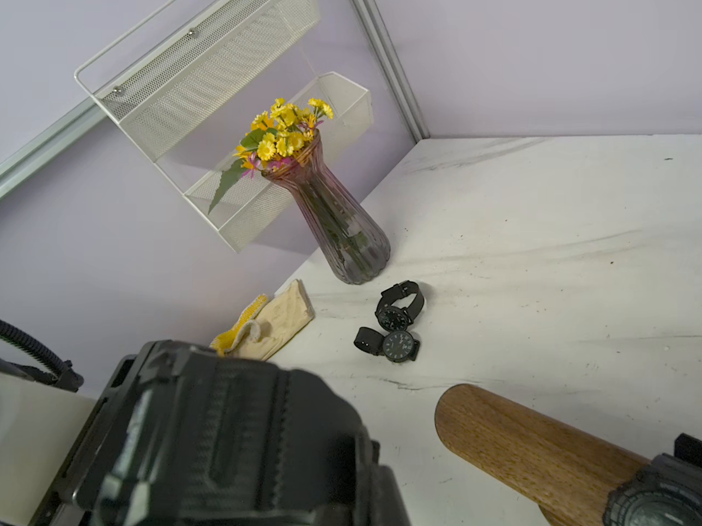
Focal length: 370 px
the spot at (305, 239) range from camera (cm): 77
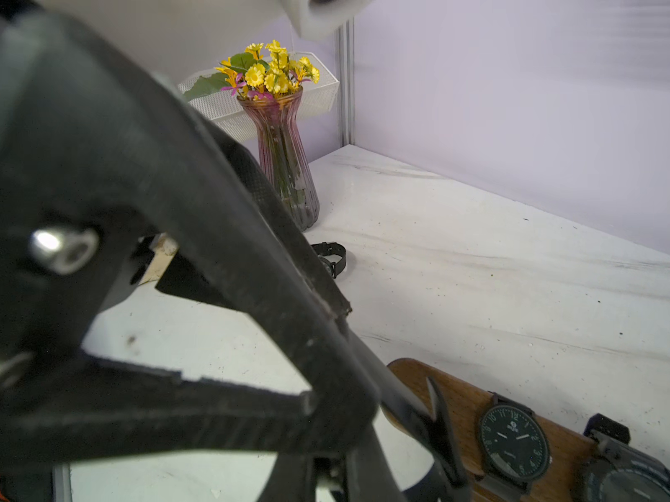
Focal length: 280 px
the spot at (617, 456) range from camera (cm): 17
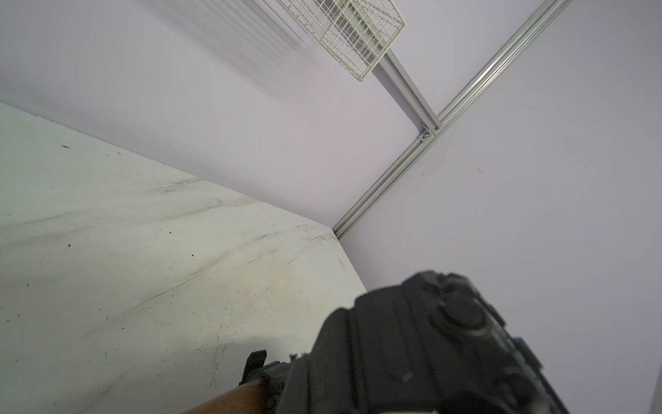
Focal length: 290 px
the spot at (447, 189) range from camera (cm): 76
